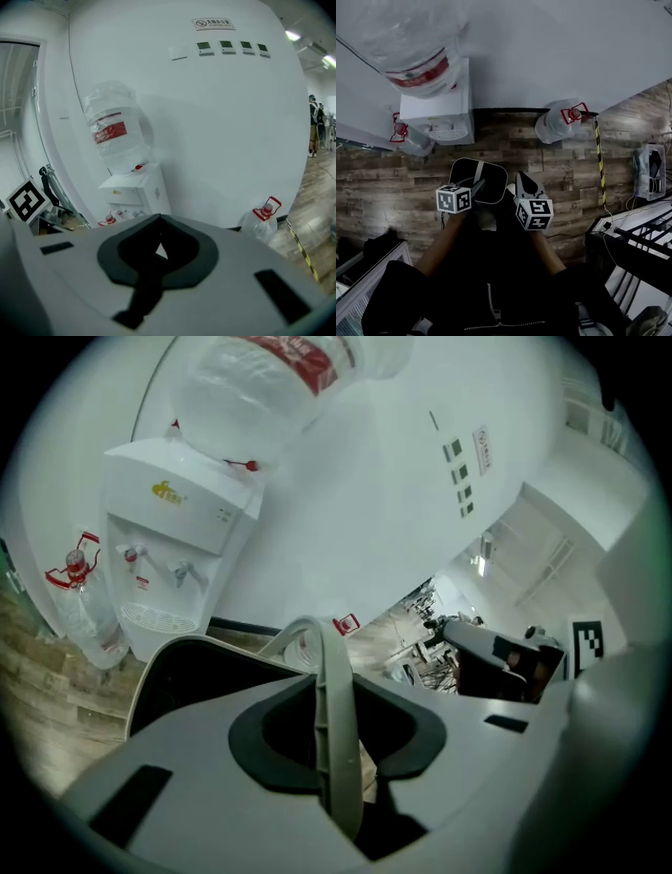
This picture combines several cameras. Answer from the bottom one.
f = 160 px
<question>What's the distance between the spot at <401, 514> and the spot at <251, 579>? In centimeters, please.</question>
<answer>about 69.3cm</answer>
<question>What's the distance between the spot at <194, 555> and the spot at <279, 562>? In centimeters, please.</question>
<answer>about 39.1cm</answer>
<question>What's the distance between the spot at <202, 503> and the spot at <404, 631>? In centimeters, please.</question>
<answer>about 365.8cm</answer>
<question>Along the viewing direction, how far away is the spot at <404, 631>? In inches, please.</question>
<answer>about 129.9in</answer>
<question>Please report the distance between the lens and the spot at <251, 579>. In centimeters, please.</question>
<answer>about 62.2cm</answer>
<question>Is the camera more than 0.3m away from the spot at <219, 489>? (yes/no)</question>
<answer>no</answer>
